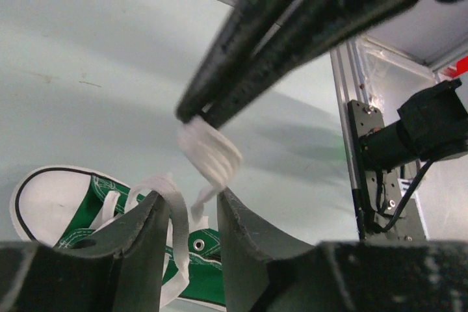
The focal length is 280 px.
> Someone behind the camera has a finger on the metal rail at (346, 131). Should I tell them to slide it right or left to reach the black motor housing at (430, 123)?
right
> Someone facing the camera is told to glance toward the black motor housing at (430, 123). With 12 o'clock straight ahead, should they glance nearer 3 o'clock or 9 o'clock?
9 o'clock
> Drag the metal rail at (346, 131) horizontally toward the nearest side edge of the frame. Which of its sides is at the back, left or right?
left
